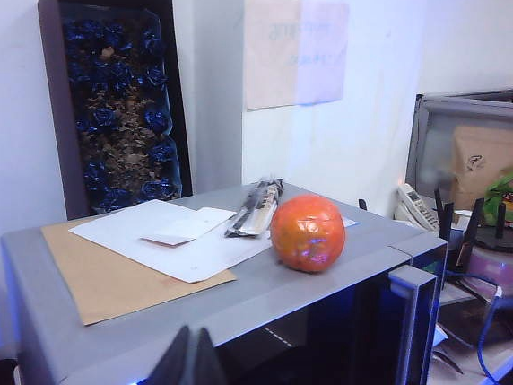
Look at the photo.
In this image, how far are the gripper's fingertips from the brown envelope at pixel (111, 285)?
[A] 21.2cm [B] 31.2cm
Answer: B
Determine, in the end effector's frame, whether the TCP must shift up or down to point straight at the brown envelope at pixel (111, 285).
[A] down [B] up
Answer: A
